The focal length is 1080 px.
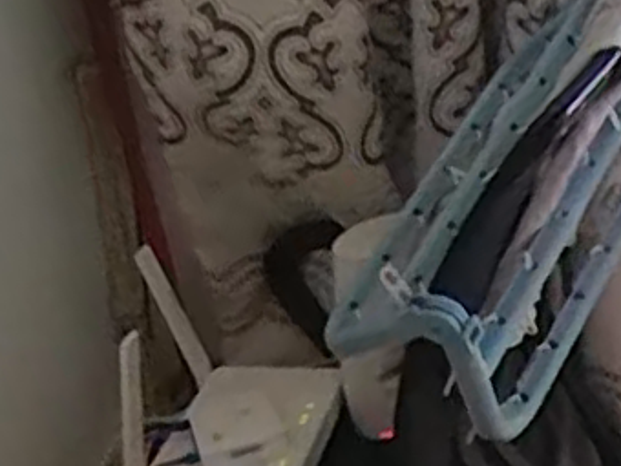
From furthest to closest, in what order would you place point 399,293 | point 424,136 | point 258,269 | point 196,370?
point 196,370, point 258,269, point 424,136, point 399,293

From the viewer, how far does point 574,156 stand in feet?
2.22

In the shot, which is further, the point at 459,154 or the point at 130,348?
the point at 130,348

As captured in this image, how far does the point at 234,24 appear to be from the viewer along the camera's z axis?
0.94 m

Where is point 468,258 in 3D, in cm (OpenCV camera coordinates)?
(9.6, 1.6, 65.2)

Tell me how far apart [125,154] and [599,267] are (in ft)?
1.99

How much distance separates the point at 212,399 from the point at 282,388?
2.69 inches

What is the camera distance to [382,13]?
963 mm

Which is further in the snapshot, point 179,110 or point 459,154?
point 179,110

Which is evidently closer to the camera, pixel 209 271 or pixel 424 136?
pixel 424 136

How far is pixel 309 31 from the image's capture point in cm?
93.2

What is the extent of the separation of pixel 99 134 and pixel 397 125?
0.998ft

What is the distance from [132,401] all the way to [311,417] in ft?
0.55

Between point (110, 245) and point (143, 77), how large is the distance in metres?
0.37

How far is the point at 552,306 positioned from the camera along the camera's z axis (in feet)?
2.43

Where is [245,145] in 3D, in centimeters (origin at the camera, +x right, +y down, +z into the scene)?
(-6.0, -8.2, 101.2)

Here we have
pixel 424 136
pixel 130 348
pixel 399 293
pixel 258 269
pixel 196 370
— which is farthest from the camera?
pixel 196 370

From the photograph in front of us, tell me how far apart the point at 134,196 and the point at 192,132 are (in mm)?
258

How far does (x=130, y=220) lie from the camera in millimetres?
1299

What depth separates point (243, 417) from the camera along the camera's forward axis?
1.01 metres

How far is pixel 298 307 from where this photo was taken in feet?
4.05

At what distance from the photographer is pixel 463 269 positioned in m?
0.65

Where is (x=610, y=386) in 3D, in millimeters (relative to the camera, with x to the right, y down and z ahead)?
(286, 146, 1014)
